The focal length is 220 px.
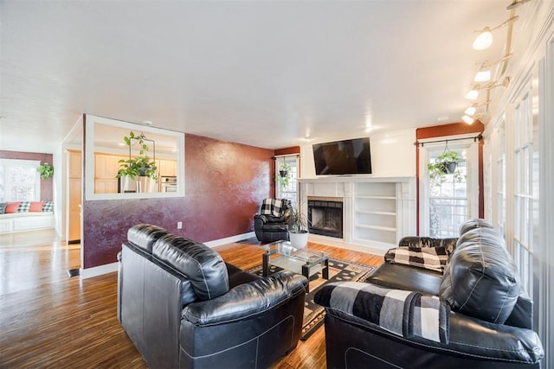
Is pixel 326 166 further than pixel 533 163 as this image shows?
Yes

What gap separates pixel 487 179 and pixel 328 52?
3189 millimetres

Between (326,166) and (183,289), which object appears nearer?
(183,289)

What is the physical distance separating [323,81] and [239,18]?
1096 millimetres

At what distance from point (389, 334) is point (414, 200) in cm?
356

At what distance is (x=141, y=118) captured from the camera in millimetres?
3420

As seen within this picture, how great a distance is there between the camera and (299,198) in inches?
218

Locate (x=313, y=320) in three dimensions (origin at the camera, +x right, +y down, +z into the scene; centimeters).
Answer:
(35, 130, 214)

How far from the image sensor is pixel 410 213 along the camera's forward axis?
4008 mm

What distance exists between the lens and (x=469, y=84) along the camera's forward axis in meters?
2.27

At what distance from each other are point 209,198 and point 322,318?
3.40m

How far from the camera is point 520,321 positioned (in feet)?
3.19

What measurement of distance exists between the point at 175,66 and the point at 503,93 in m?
3.08

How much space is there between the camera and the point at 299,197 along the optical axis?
18.2 feet

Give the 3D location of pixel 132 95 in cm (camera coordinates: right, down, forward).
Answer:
(-164, -101, 253)

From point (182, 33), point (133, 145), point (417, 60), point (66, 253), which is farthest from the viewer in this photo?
point (133, 145)

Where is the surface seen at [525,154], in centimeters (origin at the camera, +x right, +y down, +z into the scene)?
(183, -22, 165)

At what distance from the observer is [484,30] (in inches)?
48.1

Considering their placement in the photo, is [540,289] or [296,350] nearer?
[540,289]

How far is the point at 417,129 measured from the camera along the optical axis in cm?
401

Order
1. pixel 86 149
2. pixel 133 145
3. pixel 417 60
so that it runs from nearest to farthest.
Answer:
pixel 417 60 < pixel 86 149 < pixel 133 145

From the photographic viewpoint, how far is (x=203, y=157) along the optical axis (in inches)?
185

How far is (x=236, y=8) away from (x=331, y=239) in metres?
4.47
